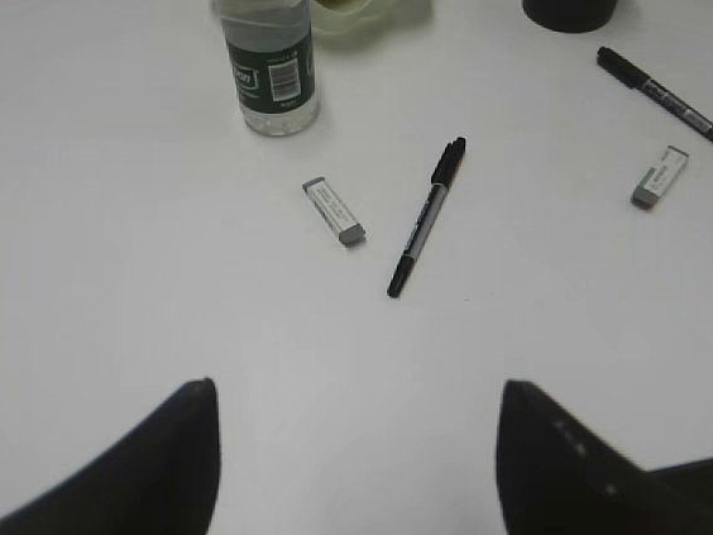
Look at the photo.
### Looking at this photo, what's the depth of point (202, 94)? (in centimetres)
49.2 centimetres

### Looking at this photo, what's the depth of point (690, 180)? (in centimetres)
43.6 centimetres

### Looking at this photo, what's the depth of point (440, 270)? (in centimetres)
39.8 centimetres

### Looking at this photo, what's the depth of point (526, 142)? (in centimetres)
45.8 centimetres

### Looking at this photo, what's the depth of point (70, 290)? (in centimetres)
39.4 centimetres

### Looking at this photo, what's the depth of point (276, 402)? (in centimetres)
35.2 centimetres

